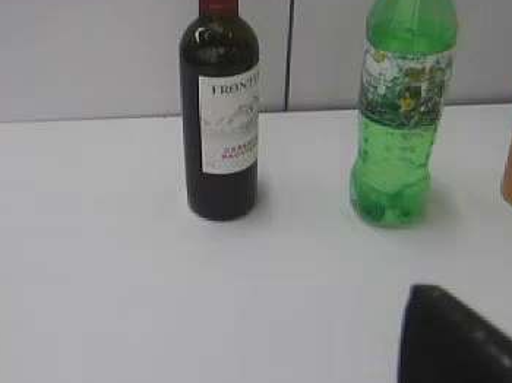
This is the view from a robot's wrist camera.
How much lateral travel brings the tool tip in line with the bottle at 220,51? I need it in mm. right: 23 millimetres
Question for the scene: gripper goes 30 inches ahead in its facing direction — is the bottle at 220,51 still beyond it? no
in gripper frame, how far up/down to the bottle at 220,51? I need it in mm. down: 34 millimetres
